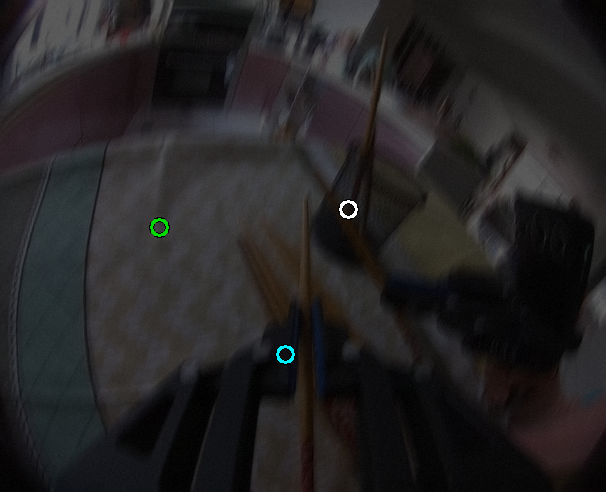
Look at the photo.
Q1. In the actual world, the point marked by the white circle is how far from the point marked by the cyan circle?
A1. ~14.5cm

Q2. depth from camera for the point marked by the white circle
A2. ~19.8cm

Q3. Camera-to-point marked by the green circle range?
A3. ~17.9cm

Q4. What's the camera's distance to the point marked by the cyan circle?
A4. ~8.1cm

